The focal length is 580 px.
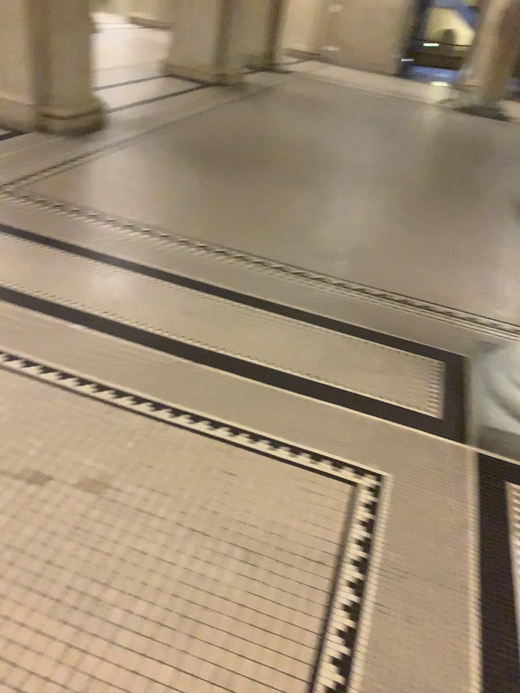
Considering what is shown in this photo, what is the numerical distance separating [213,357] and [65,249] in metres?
1.28

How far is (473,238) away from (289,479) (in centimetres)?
325

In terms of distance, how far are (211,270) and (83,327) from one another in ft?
3.01

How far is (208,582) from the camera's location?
5.25ft

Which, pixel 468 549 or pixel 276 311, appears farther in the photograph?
pixel 276 311

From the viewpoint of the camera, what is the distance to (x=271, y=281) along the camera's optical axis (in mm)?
3260

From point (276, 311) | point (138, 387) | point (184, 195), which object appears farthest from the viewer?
point (184, 195)

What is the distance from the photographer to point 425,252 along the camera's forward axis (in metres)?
4.07

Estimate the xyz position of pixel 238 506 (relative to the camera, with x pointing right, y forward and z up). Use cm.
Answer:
(-7, 185, -54)

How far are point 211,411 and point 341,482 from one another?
1.84 ft

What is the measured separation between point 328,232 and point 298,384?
190 cm

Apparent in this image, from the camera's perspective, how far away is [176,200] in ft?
13.6

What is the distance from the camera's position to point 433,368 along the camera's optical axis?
2.74 m

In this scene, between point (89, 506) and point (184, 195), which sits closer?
point (89, 506)

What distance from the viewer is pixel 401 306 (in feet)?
10.7

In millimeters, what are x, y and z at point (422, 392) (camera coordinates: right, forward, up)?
(721, 2539, -236)

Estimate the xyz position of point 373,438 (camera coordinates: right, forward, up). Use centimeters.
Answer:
(44, 222, -38)

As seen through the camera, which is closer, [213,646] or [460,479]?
[213,646]

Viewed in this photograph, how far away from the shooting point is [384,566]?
68.0 inches

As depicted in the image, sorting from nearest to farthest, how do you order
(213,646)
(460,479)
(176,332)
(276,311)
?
(213,646)
(460,479)
(176,332)
(276,311)

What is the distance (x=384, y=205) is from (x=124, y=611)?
4.04 metres

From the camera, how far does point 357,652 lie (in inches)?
58.2

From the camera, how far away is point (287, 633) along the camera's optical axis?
1497mm
